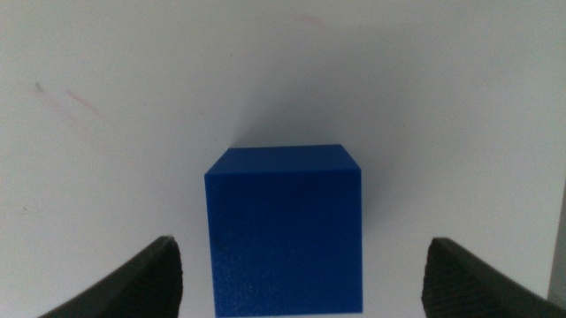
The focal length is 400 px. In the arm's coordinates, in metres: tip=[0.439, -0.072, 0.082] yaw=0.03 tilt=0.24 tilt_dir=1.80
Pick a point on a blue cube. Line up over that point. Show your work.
Blue cube: at (283, 230)
Where the gripper would land: (305, 246)
Error right in the image: about -0.008 m
Error up in the image: about 0.005 m
Image right, in the arm's axes = (cos(yaw), sin(yaw)) = (cos(0.03), sin(0.03)) = (1.000, 0.030)
Image up, in the arm's axes = (-sin(yaw), cos(yaw)) = (-0.030, 1.000)
Move = error right * image right + error up * image up = -0.008 * (1.000, 0.030) + 0.005 * (-0.030, 1.000) = (-0.008, 0.005) m
New position = tip + move = (0.439, -0.072) + (-0.008, 0.005) = (0.431, -0.067) m
Distance to move = sqrt((-0.008)^2 + 0.005^2) = 0.009 m
Lined up to begin with (within 0.02 m)? 0.009 < 0.02, so yes
